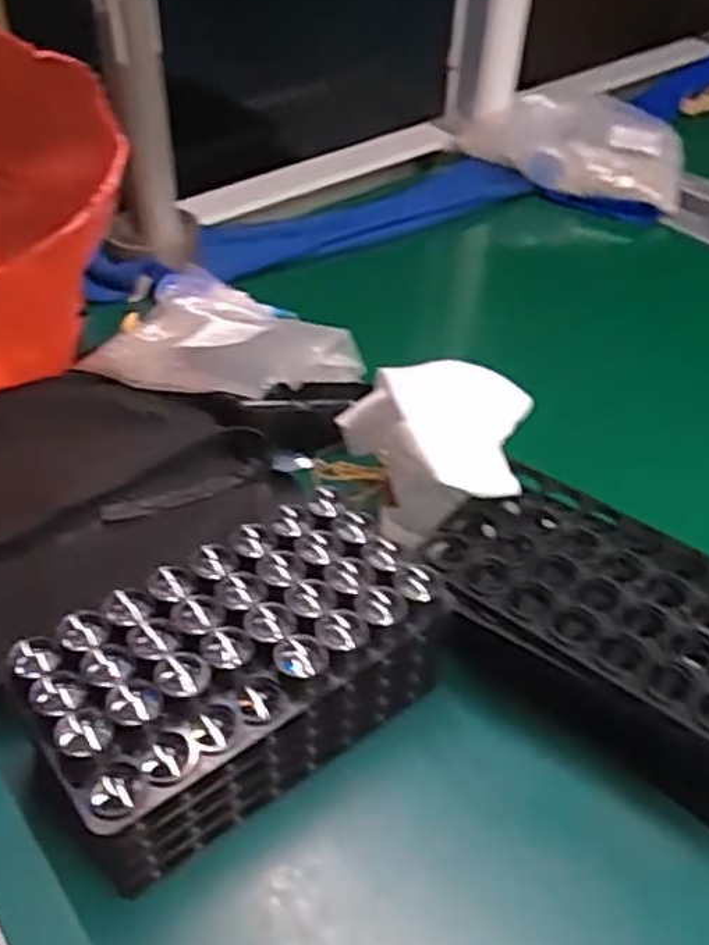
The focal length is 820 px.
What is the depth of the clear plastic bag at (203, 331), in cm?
63.7
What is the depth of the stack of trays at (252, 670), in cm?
40.4
